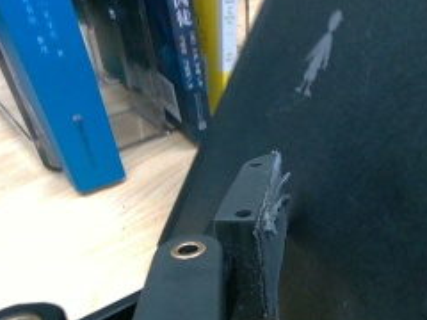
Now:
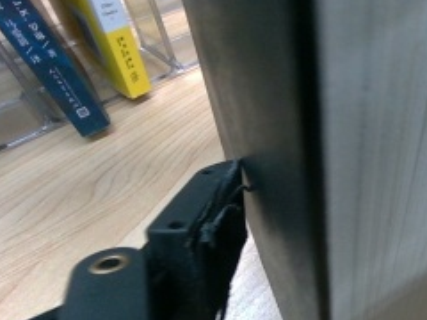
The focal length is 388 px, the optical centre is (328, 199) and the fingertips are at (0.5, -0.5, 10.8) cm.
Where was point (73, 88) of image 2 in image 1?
[203, 107]
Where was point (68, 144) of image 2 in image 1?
[179, 148]
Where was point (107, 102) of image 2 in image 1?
[212, 120]
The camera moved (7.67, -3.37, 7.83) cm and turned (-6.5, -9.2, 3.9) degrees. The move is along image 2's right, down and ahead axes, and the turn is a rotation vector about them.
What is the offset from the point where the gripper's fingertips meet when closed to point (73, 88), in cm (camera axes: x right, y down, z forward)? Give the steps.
Match in image 1: (203, 107)
Lens distortion: small
Corrected for the turn = (203, 107) rotated by (6.5, 9.2, -3.9) degrees = (259, 70)
Shift in x = 259 - 73 = 186 px
Pixels from centre = 259 - 328 = -69 px
Depth = (focal length * move right - pixels from centre * move ahead) / shift = (388 * 7.67 - (-69) * 7.83) / 186 = (2975.96 - (-540.27)) / 186 = 3516.23 / 186 = 18.9 cm
Right of the camera ~ -12.6 cm
Down from the camera ~ -5.5 cm
From the fingertips = (right, down, depth) - fingertips = (-12.6, -5.5, 18.9) - (0.5, -0.5, 10.8) = (-13.1, -5.0, 8.1) cm
If I closed now, would that point be between the fingertips? no
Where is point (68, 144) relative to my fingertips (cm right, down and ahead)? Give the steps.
Match in image 1: (179, 148)
Lens distortion: small
Corrected for the turn = (179, 148) rotated by (6.5, 9.2, -3.9) degrees = (240, 114)
Shift in x = 240 - 68 = 172 px
Pixels from centre = 240 - 328 = -88 px
Depth = (focal length * move right - pixels from centre * move ahead) / shift = (388 * 7.67 - (-88) * 7.83) / 172 = (2975.96 - (-689.04)) / 172 = 3665 / 172 = 21.3 cm
Right of the camera ~ -14.5 cm
Down from the camera ~ -3.0 cm
From the fingertips = (right, down, depth) - fingertips = (-14.5, -3.0, 21.3) - (0.5, -0.5, 10.8) = (-15.0, -2.5, 10.5) cm
If I closed now, would that point be between the fingertips? no
